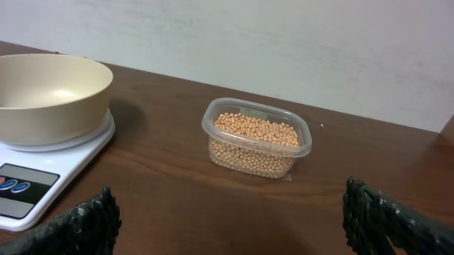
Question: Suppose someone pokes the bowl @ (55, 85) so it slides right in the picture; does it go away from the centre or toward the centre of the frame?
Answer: toward the centre

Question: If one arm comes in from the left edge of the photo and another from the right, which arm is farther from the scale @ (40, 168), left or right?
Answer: right

